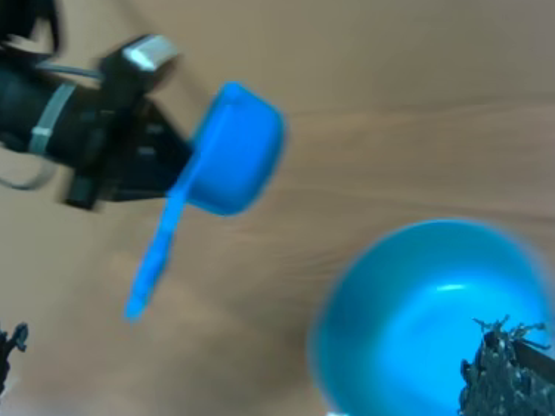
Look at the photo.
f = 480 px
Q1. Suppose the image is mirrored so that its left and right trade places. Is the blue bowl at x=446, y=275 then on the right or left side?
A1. left

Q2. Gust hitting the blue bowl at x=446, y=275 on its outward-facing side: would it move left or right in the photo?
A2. left

